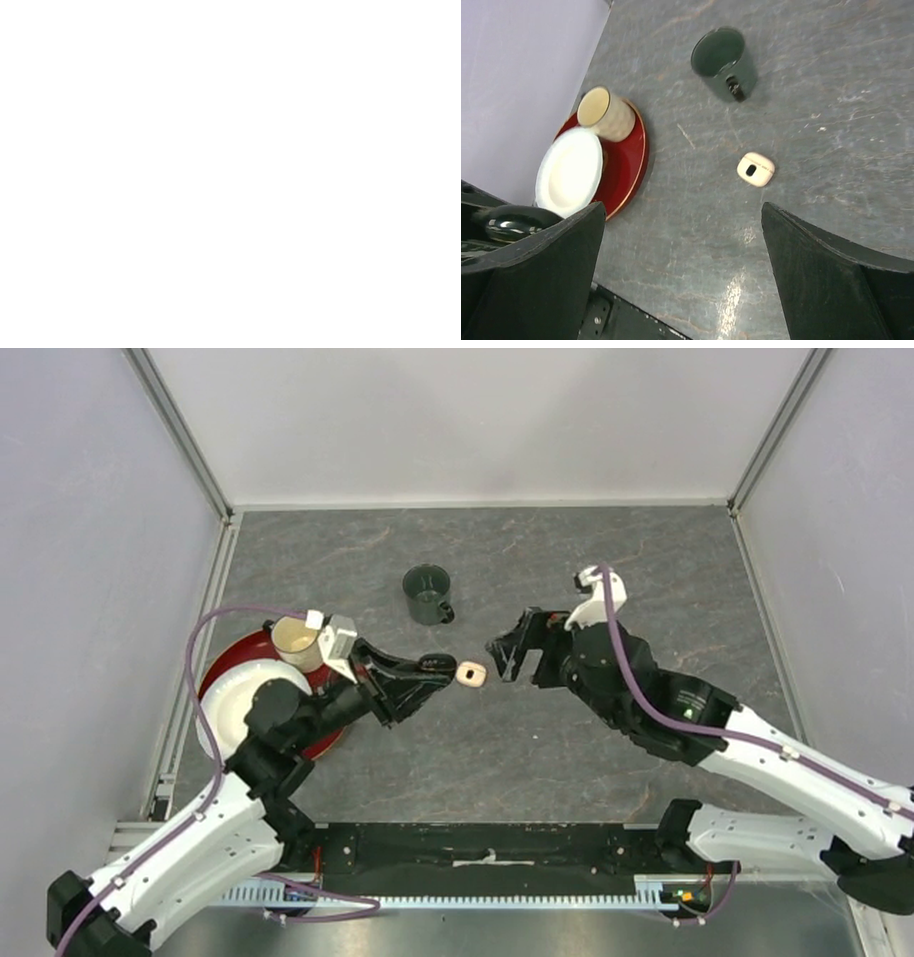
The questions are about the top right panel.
The actual distance between the small cream charging case at (756, 170) and the red plate at (629, 165) is close to 266 mm.
Of the pair the white dish at (569, 170) and the cream cup at (606, 114), the one farther out is the white dish.
The dark green mug at (723, 59) appears at a camera distance of 479 mm.
For the cream cup at (606, 114), the width is 116 mm.
Between the small cream charging case at (756, 170) and the red plate at (629, 165), the nearer to the camera turns out to be the small cream charging case.
